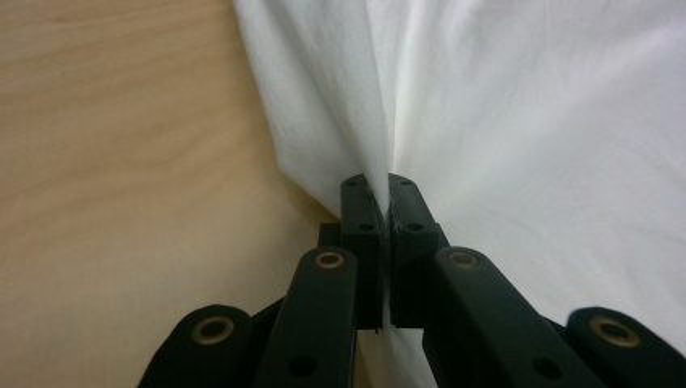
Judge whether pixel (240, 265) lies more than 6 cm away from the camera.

yes

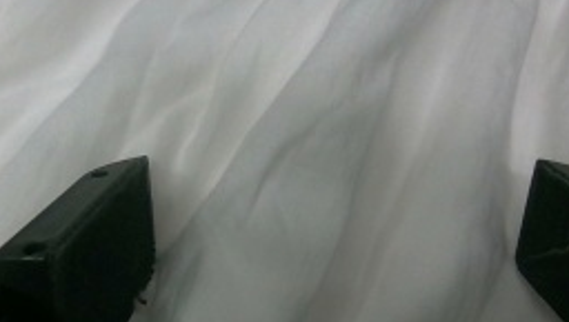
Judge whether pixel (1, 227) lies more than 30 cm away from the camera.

no

